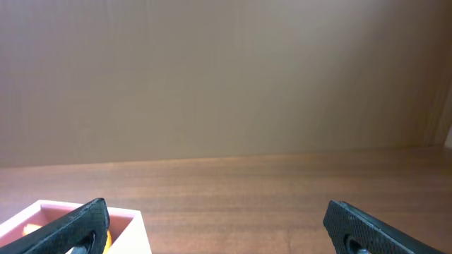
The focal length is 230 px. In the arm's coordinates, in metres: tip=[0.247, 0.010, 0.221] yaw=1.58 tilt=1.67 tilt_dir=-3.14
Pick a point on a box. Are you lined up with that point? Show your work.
Box: at (128, 231)
Where the gripper would land if lowered vertically: below the picture
Gap right in the picture ≈ -0.136 m
Gap up in the picture ≈ 0.151 m
Picture right, in the arm's axes = (cos(yaw), sin(yaw)) = (cos(1.58), sin(1.58)) = (-0.009, 1.000)
Picture up, in the arm's axes = (-sin(yaw), cos(yaw)) = (-1.000, -0.009)
Move = gap right × picture right + gap up × picture up = -0.136 × (-0.009, 1.000) + 0.151 × (-1.000, -0.009) = (-0.150, -0.137) m
Target = tip + move = (0.247, 0.010) + (-0.150, -0.137) = (0.097, -0.127) m
Length of the move = √((-0.150)² + (-0.137)²) = 0.203 m
Lined up (within 0.02 m)? 0.203 ≥ 0.02, so no
